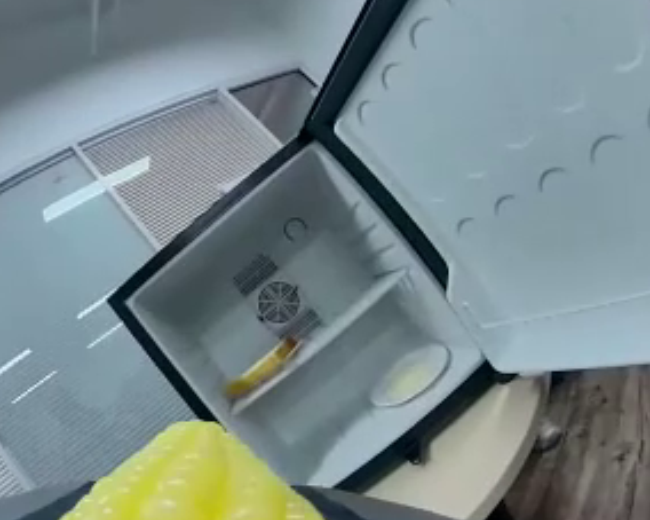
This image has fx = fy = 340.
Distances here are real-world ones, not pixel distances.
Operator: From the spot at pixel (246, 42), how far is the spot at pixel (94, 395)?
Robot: 2.74 m
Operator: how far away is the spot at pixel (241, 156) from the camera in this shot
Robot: 2.01 m
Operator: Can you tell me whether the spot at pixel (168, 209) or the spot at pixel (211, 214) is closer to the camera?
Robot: the spot at pixel (211, 214)
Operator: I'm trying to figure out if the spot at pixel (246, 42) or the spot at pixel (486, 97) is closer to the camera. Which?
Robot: the spot at pixel (486, 97)
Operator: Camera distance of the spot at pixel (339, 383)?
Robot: 0.67 m
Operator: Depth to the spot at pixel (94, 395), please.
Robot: 1.08 m
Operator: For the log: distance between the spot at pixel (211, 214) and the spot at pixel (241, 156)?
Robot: 1.66 m
